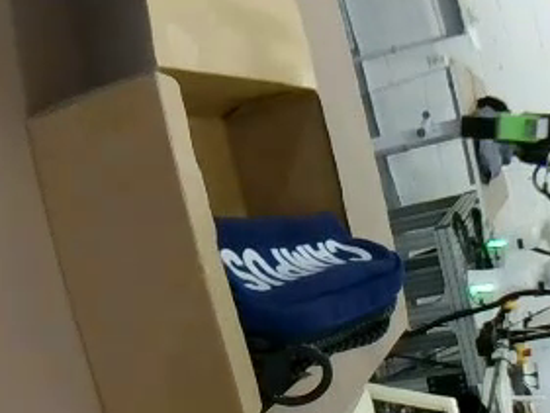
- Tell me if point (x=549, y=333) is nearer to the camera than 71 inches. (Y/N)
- N.
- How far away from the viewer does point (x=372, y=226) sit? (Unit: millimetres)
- 915 millimetres, roughly.
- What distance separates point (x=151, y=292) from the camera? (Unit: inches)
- Roughly 13.6 inches.
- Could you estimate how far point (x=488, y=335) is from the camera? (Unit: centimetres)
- Maybe 243.6 centimetres.
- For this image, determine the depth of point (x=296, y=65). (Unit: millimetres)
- Approximately 517 millimetres.
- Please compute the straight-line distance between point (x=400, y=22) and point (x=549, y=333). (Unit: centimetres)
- Approximately 183.7 centimetres.
